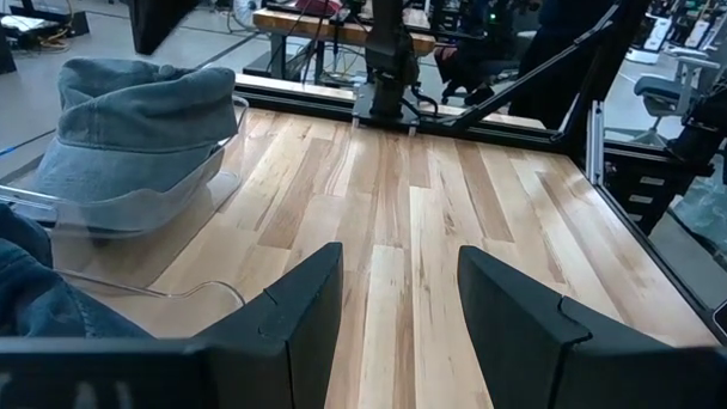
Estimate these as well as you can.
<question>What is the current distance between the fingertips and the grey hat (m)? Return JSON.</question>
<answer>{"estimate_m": 0.358}</answer>
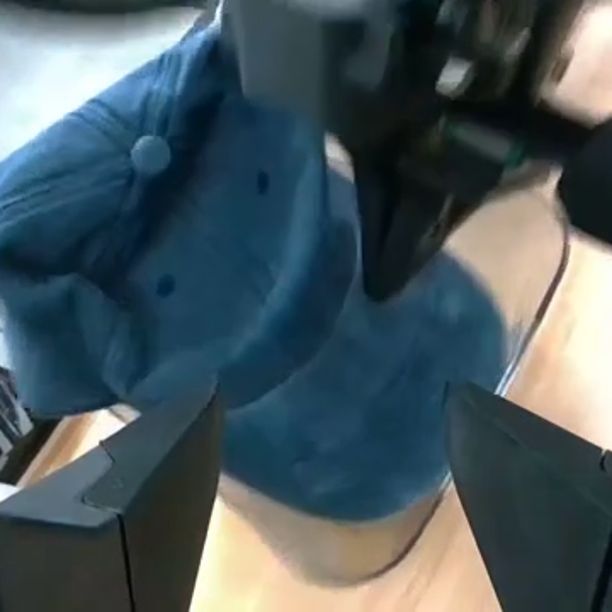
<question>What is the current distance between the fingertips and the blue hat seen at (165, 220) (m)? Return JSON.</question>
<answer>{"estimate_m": 0.167}</answer>
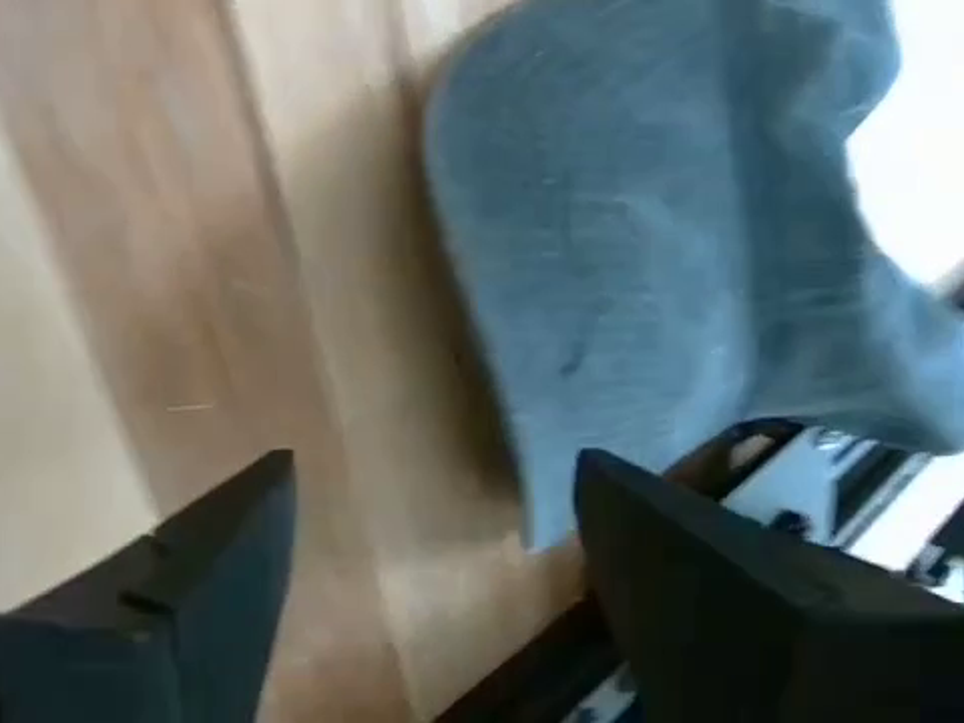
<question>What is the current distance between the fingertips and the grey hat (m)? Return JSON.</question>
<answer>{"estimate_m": 0.102}</answer>
